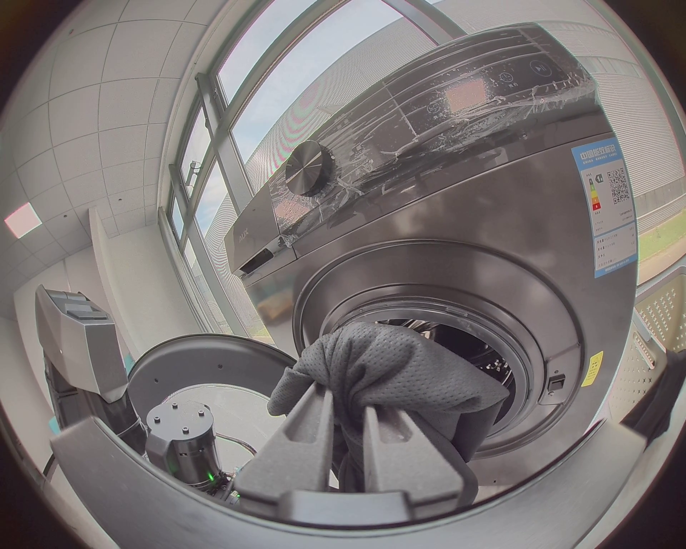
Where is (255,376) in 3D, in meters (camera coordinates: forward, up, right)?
(0.280, -0.181, -0.155)

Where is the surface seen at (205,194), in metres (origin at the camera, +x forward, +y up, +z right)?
(1.694, 0.889, -1.552)

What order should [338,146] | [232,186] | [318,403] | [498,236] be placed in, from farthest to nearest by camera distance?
[232,186] > [338,146] > [498,236] > [318,403]

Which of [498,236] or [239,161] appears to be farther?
[239,161]

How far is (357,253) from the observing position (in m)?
0.199

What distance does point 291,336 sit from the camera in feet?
1.124

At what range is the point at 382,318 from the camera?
0.212 meters

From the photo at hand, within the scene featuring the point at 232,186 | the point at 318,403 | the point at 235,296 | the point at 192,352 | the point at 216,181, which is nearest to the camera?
the point at 318,403

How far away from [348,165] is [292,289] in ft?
0.636

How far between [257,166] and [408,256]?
4.556 feet

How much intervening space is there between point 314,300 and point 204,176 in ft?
7.265

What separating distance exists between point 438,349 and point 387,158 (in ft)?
0.473

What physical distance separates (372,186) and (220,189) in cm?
191.6

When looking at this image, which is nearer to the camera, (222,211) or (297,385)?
(297,385)

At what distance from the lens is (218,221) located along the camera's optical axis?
1.653 m

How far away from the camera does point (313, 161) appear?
168 mm

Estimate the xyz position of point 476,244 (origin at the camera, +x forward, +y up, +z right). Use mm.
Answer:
(133, 25, 110)

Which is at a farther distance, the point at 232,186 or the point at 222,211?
the point at 222,211

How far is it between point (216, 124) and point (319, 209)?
1813mm

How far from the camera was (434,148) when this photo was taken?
11.7 cm

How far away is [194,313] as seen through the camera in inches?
103.63

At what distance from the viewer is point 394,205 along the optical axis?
155 mm

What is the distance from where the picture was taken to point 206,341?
0.260 meters
